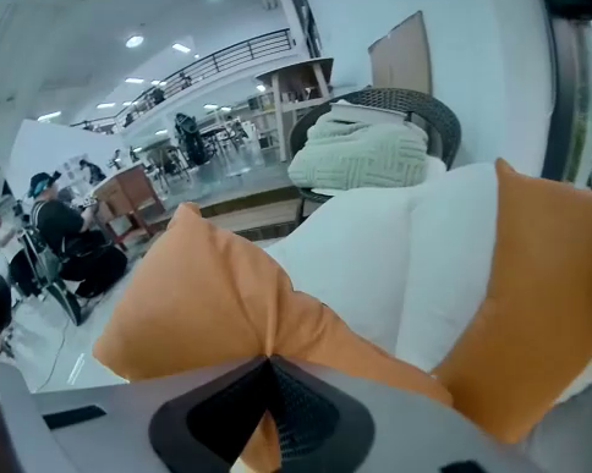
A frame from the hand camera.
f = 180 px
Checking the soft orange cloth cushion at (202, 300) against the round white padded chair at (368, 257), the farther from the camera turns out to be the round white padded chair.
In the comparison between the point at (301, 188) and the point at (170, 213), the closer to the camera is the point at (301, 188).
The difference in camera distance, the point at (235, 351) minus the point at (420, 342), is -6 inches.
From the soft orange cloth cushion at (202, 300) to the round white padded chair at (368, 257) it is 11 inches.
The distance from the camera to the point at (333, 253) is 13 inches.
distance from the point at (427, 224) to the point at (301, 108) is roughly 62 inches
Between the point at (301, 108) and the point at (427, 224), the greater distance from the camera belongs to the point at (301, 108).
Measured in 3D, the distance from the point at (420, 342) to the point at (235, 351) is 12 inches.
